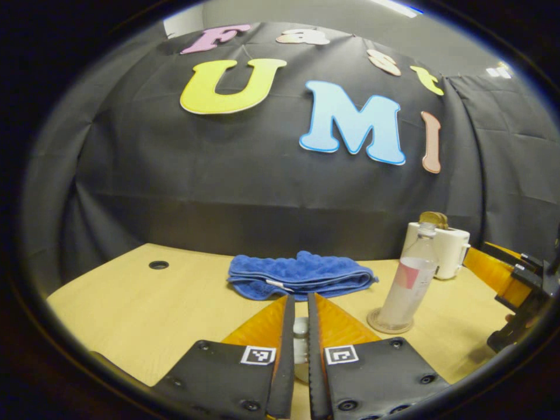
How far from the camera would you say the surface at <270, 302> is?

Roughly 13.4 in

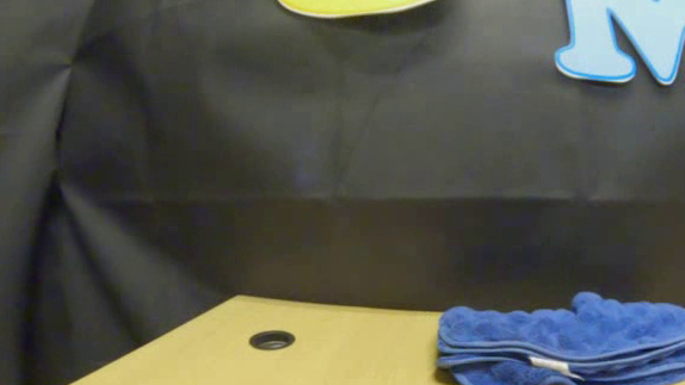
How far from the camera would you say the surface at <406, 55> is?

Roughly 20.1 in

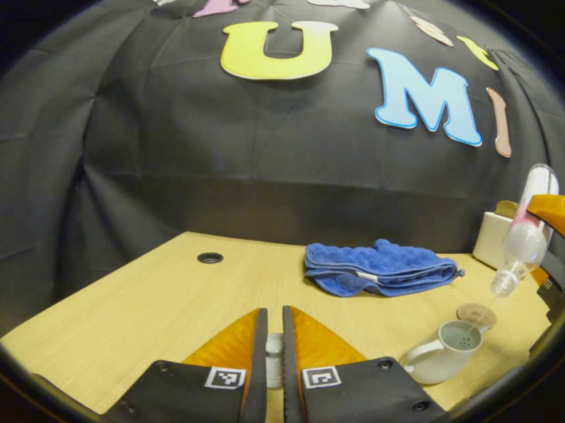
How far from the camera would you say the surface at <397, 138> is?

Roughly 18.7 in

